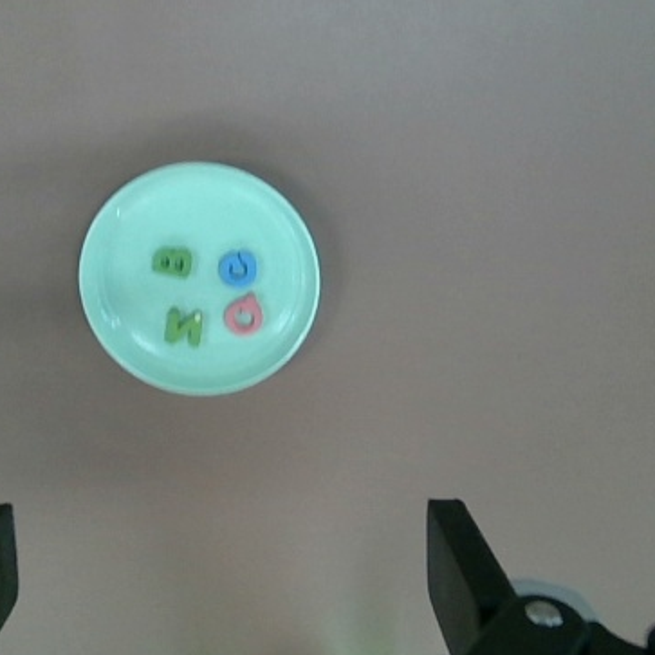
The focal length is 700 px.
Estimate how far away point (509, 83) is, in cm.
55.4
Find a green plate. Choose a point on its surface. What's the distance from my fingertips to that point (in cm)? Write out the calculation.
Where the fingertips would meet: pixel (221, 513), depth ≈ 16.4 cm
Green plate: pixel (197, 264), depth ≈ 59.3 cm
Ahead = object depth - fingertip depth = 59.3 - 16.4 = 42.9 cm
Right of the fingertips ≈ -4.9 cm
Down from the fingertips ≈ -5.5 cm
Straight-line distance = √(ahead² + right² + down²) = √(42.9² + (-4.9)² + (-5.5)²) = 43.5 cm
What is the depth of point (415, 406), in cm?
62.8
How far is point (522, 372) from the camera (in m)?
0.619
